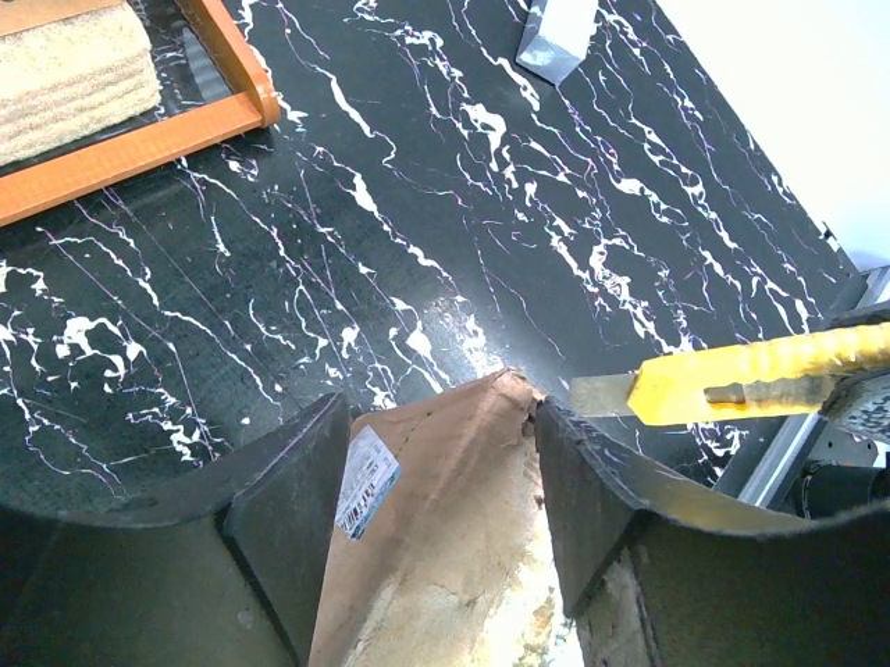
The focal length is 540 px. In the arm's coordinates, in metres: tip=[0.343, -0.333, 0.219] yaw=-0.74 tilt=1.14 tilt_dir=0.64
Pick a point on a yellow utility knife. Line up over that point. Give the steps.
Yellow utility knife: at (783, 375)
Spot straight below the gripper: (411, 416)
Gap right in the picture ≈ 0.056 m
Gap up in the picture ≈ 0.004 m
Picture right, in the arm's axes = (cos(yaw), sin(yaw)) = (cos(-0.74), sin(-0.74)) = (0.738, -0.674)
Picture up, in the arm's axes = (-sin(yaw), cos(yaw)) = (0.674, 0.738)
Move = gap right · picture right + gap up · picture up = 0.056 · (0.738, -0.674) + 0.004 · (0.674, 0.738) = (0.044, -0.035) m
Target = tip + move = (0.343, -0.333) + (0.044, -0.035) = (0.387, -0.368) m
Distance to move = √(0.044² + (-0.035)²) = 0.056 m
Lined up before the move (within 0.02 m)? 0.056 ≥ 0.02, so no
